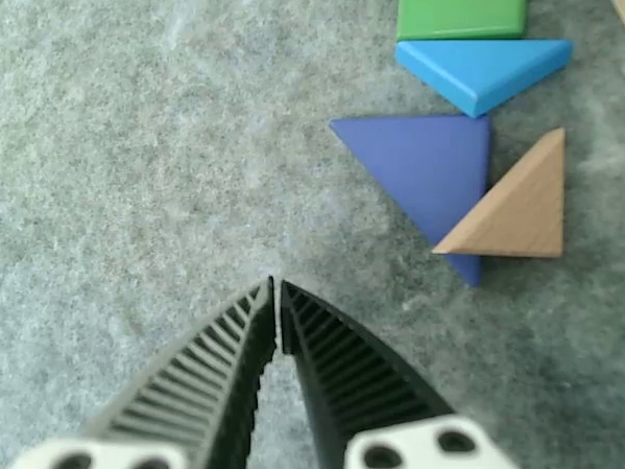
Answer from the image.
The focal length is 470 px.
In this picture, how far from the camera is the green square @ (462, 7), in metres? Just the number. 0.124
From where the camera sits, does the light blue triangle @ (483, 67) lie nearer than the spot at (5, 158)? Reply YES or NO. YES
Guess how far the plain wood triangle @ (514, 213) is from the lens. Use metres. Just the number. 0.115
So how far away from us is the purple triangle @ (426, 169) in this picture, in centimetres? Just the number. 12.7
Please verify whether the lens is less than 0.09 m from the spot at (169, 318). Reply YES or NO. NO
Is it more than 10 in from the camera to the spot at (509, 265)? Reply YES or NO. NO
